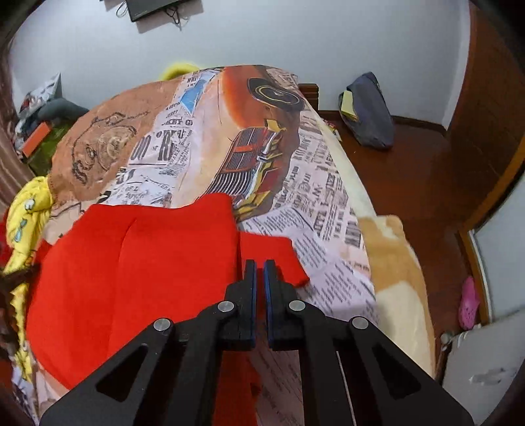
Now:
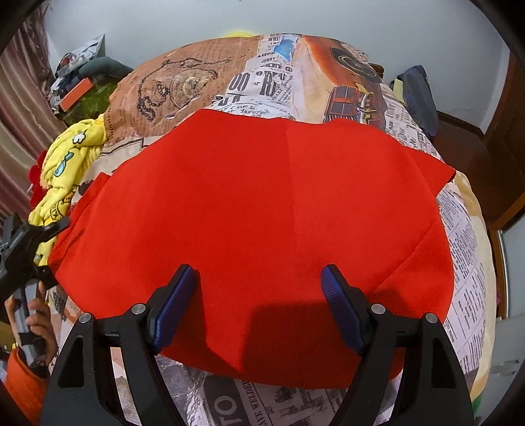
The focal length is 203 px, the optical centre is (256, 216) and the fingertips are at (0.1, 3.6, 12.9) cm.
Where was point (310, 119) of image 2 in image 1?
[193, 190]
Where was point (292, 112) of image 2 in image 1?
[177, 183]
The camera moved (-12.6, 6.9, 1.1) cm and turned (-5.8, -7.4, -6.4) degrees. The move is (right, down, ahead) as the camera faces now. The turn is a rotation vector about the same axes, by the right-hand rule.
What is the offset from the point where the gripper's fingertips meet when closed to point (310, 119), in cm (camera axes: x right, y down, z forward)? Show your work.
Same point in image 1: (193, 190)
Lens distortion: too large to triangulate
Depth by eye ≈ 27.9 cm
Right of the camera ≈ 8.3 cm
Down from the camera ≈ -15.0 cm
From the fingertips = (right, down, depth) − fingertips = (8.3, -15.0, 27.9) − (0.1, 3.6, 12.9) = (8.2, -18.6, 15.0) cm
Between the fingers? no
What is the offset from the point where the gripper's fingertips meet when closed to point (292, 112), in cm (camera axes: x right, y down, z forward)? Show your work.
Same point in image 1: (177, 183)
Lens distortion: too large to triangulate
Depth by eye ≈ 26.8 cm
Right of the camera ≈ 5.4 cm
Down from the camera ≈ -15.4 cm
From the fingertips = (right, down, depth) − fingertips = (5.4, -15.4, 26.8) − (0.1, 3.6, 12.9) = (5.3, -19.0, 13.9) cm
Between the fingers? no
